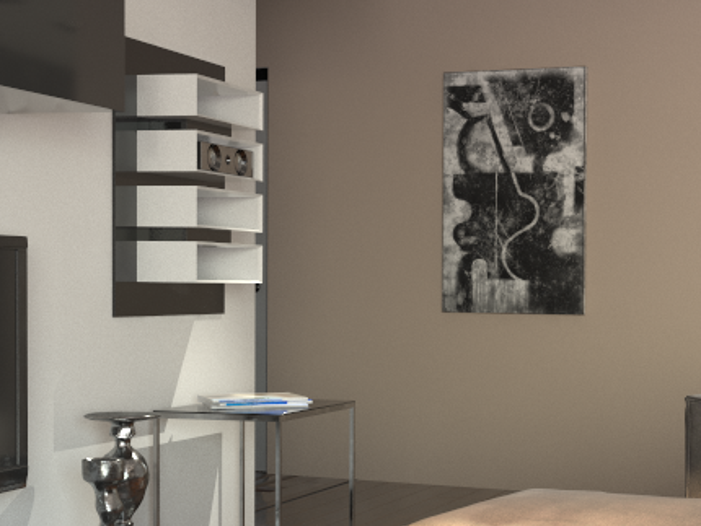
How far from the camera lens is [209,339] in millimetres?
5435

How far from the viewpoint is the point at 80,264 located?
4.73 metres

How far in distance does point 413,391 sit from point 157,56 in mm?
2643

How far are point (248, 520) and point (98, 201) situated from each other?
5.00 feet

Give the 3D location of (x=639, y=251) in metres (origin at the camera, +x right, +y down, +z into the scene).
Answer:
(1.32, -0.06, 6.56)

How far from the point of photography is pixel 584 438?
6691 mm

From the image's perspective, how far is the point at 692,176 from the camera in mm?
6424

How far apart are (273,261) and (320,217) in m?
0.36

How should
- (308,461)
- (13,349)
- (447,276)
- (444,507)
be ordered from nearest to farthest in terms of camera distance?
(13,349) < (444,507) < (447,276) < (308,461)

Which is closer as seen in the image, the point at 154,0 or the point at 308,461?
the point at 154,0

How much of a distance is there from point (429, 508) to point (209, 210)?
1795 millimetres

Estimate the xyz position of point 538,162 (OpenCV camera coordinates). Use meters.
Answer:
(0.88, -0.48, 6.81)

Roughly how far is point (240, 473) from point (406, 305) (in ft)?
6.33

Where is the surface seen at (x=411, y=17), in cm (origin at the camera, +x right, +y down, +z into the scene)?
(31, -121, 724)

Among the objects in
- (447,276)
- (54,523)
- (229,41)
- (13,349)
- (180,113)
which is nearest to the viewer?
(13,349)

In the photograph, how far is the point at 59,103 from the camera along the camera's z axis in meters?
4.08

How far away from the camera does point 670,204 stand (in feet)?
21.2

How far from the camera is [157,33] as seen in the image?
5.13 meters

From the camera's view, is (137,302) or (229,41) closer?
(137,302)

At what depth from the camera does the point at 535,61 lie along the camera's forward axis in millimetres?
6866

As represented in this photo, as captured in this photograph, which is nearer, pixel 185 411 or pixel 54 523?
pixel 54 523

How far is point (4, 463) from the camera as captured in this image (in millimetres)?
4156

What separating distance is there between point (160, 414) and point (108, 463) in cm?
33
